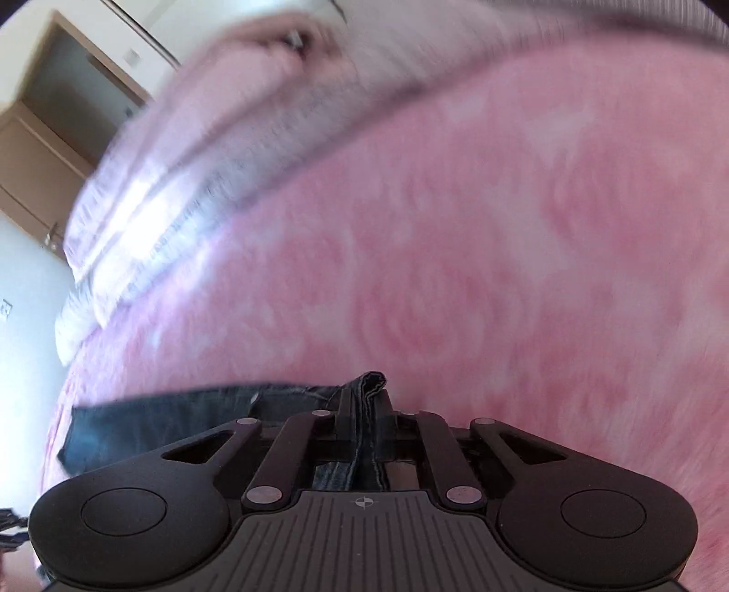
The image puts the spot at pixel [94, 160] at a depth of 59.5 inches.
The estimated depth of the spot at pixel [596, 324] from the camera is 5.9 inches.
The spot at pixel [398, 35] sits 10.2 inches from the camera.
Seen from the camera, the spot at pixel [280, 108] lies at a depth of 12.6 inches.
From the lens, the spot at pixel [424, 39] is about 10.1 inches away.
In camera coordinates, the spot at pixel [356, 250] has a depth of 11.5 inches.
